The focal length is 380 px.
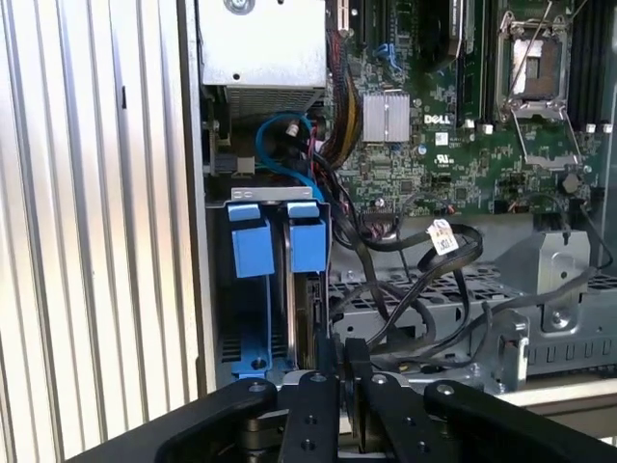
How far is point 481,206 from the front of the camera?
379 mm

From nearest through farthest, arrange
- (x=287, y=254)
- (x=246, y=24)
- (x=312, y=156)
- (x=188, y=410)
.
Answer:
(x=188, y=410) → (x=246, y=24) → (x=287, y=254) → (x=312, y=156)

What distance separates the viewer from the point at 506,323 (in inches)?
10.06

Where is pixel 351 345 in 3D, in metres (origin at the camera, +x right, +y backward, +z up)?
(0.017, -0.150, -0.043)

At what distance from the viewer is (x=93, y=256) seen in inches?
13.45

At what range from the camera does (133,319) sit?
0.356m

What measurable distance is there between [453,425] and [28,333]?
0.378 m

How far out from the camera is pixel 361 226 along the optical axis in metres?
0.353

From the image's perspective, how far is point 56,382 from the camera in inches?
13.74

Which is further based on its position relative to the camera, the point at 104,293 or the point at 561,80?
the point at 561,80

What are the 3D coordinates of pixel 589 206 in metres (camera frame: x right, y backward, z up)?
(0.298, -0.400, 0.031)

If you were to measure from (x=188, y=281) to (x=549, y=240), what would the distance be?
0.315 m

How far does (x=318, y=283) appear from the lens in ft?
0.727

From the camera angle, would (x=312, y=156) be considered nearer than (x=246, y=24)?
No

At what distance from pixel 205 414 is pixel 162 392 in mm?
316

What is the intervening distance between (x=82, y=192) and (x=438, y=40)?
1.062ft

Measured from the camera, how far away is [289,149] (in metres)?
0.273

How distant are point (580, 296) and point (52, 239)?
459mm

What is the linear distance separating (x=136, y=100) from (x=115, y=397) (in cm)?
27.8

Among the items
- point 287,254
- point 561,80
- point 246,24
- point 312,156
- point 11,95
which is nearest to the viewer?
point 246,24

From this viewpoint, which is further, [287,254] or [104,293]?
[104,293]

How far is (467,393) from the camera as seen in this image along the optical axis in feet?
0.342

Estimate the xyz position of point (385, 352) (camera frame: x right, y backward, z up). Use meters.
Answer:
(0.056, -0.283, -0.087)
